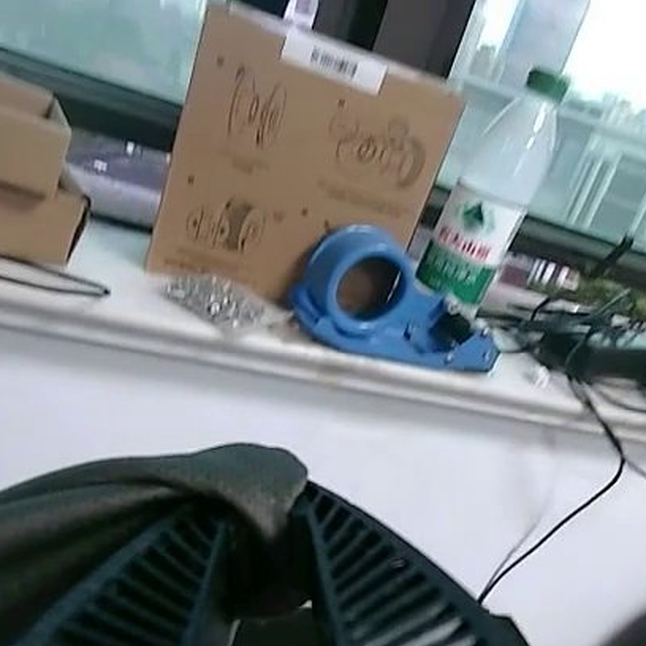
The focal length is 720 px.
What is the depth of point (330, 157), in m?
0.529
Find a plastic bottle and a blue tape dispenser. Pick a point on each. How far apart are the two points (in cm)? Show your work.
Plastic bottle: at (485, 195), depth ≈ 58.3 cm
Blue tape dispenser: at (383, 300), depth ≈ 58.0 cm
Offset across the image ≈ 11.8 cm
Depth offset = 58.3 − 58.0 = 0.3 cm
Distance = √(offset across the image² + depth offset²) = √(11.8² + 0.3²) = 11.8 cm
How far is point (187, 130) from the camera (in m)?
0.501
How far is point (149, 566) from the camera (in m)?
0.103
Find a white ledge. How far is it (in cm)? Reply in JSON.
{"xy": [46, 326], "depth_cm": 47.5}
